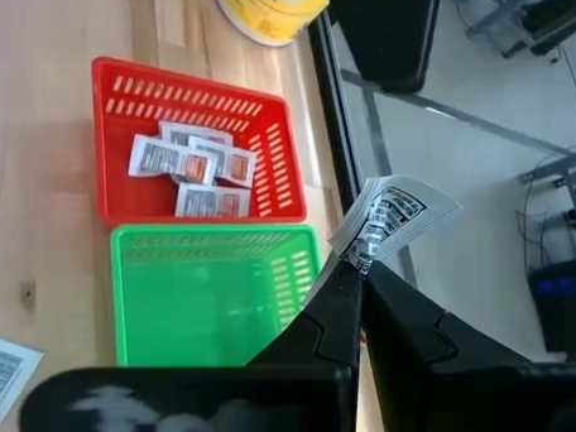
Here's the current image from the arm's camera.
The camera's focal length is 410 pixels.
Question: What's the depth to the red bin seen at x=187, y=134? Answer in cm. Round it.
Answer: 35 centimeters.

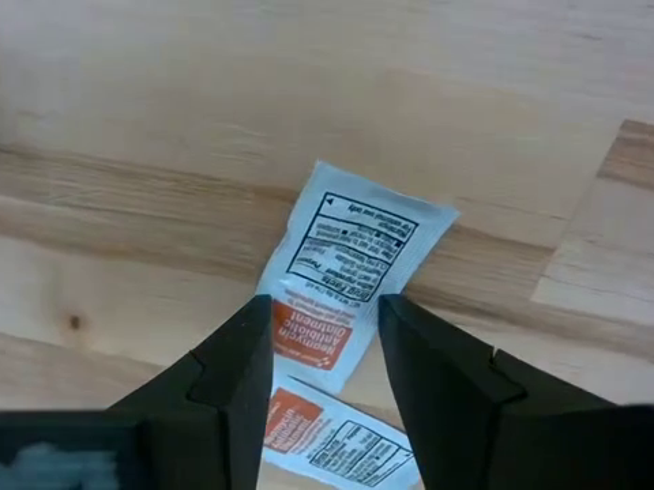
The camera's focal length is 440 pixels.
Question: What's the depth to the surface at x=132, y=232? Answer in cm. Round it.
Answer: 10 centimeters.

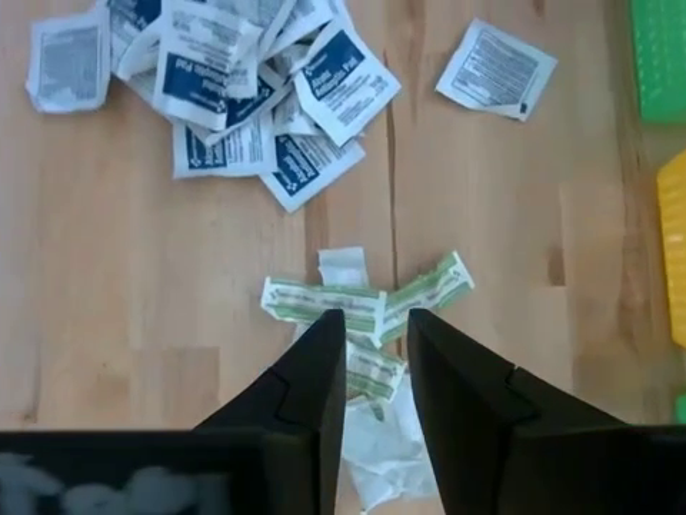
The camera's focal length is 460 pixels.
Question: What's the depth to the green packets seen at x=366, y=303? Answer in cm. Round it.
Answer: 23 centimeters.

